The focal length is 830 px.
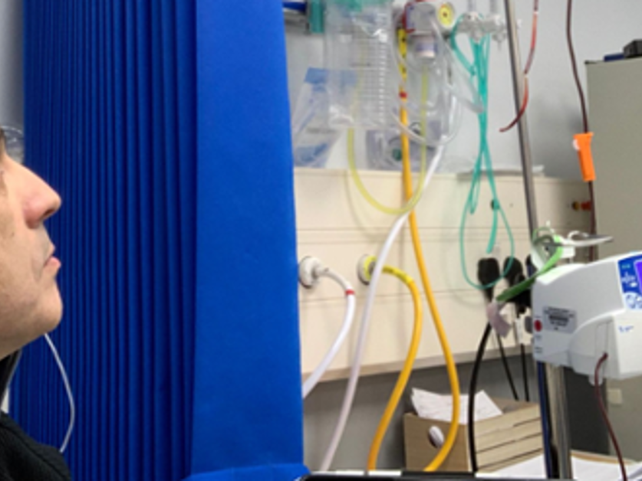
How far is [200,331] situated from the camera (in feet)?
3.45

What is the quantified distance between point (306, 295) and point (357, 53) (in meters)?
0.55

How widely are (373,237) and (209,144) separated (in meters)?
0.98

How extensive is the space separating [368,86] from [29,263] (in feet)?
3.68

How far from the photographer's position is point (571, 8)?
2704 millimetres

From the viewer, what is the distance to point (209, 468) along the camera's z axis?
3.47ft

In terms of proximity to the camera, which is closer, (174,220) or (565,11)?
(174,220)

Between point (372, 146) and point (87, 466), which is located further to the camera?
point (372, 146)

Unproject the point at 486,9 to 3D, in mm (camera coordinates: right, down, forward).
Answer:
(461, -645, 2331)

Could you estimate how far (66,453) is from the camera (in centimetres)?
142

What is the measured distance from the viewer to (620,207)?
2213 mm

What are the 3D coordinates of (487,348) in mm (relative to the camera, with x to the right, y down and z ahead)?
(466, 304, 2343)

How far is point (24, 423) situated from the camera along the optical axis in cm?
158

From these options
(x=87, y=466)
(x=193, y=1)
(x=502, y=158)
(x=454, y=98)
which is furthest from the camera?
(x=502, y=158)

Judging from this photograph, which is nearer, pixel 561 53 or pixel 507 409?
pixel 507 409

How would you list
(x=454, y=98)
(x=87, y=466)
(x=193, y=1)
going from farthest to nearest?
(x=454, y=98) → (x=87, y=466) → (x=193, y=1)

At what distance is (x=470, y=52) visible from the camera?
7.27 ft

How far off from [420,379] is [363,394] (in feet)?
0.64

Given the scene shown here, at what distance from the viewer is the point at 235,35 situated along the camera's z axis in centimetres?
110

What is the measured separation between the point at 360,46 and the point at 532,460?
1.03 meters

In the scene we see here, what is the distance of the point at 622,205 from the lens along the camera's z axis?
221 centimetres

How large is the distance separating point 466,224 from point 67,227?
1100 millimetres

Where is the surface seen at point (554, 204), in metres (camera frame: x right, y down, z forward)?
(0.66, -0.10, 2.37)
